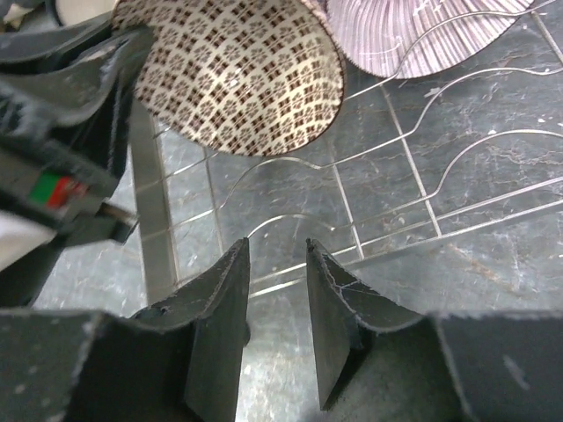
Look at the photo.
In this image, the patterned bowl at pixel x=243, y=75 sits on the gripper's left.
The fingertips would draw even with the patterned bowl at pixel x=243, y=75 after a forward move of 12.5 centimetres.
